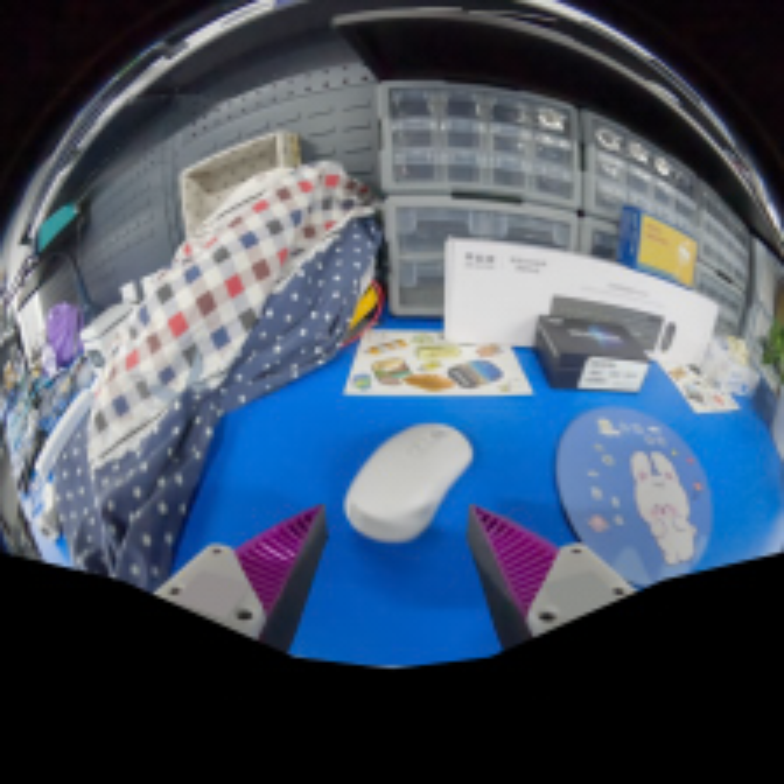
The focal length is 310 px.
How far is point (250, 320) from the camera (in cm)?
29.6
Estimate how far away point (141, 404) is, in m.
0.242
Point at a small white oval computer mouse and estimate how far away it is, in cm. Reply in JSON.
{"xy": [404, 484], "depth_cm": 20.9}
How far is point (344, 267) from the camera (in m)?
0.354
